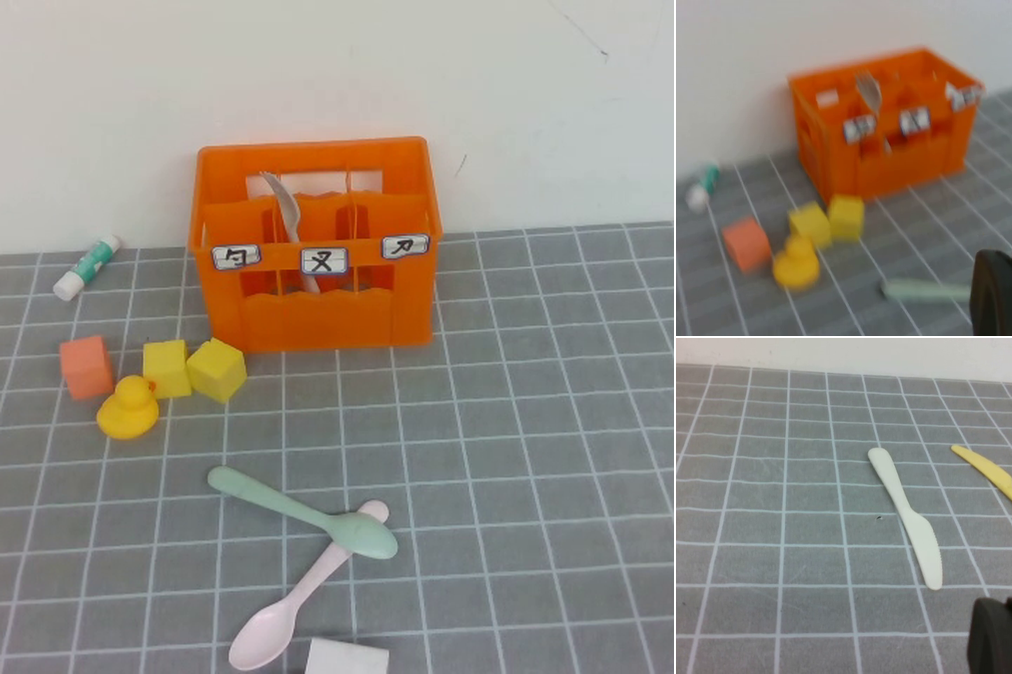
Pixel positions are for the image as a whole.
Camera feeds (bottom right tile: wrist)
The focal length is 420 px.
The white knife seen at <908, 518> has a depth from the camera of 36.3cm.
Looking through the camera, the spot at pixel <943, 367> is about 57.8cm away.
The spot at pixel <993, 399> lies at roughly 55.7cm from the camera.
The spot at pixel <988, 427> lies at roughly 50.1cm from the camera.
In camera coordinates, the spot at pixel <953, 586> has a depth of 31.6cm.
